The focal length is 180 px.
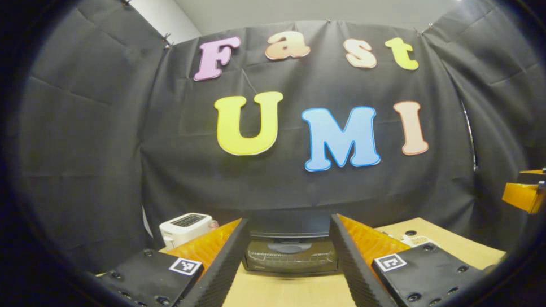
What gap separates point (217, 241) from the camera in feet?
0.377

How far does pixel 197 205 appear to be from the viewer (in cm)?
86.1

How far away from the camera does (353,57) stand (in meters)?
0.872

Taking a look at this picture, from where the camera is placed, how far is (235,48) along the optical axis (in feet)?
3.337

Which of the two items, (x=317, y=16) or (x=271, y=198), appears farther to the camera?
(x=317, y=16)

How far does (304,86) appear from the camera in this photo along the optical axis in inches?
34.66

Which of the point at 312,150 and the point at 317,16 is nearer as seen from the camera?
the point at 312,150

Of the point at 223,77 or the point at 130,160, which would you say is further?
the point at 223,77

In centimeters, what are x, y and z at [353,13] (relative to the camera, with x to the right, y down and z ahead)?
(112.1, -224.4, 162.4)

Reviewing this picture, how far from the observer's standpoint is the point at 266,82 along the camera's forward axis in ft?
3.002

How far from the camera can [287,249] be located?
428 millimetres

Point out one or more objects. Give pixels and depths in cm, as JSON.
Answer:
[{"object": "rounded white toaster", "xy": [184, 227], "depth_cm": 55.9}]

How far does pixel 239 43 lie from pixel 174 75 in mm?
530

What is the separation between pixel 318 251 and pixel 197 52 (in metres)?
1.492

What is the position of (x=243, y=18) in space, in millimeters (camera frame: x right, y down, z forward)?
(-512, -2319, 1993)

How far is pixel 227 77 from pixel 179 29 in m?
1.967

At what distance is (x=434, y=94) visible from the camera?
760 mm

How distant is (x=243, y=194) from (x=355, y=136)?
2.067ft
